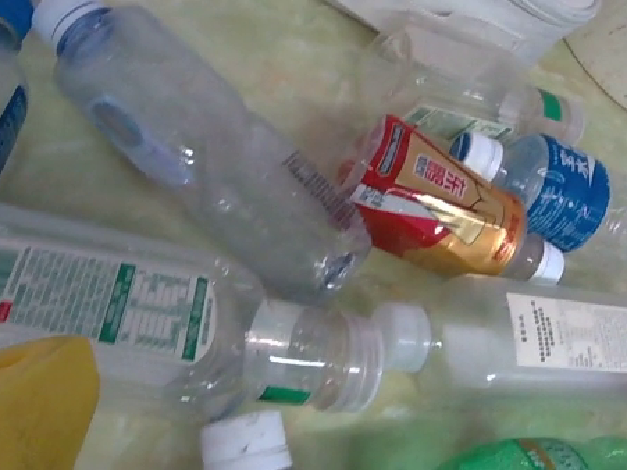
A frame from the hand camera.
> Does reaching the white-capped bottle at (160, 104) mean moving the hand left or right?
left
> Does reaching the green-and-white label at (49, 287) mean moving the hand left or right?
left
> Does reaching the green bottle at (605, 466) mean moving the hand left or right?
right
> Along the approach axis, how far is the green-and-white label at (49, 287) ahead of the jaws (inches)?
2.3 in
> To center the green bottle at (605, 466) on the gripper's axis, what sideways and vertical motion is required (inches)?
right: 4.3 in, down: 6.7 in
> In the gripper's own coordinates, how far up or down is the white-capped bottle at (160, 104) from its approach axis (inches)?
down: 0.8 in
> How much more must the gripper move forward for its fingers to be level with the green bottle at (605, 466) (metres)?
0.081 m
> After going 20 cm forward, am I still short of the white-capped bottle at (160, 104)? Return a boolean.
false
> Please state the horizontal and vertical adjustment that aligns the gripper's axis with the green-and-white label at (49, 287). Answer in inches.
left: 3.9 in, down: 1.7 in
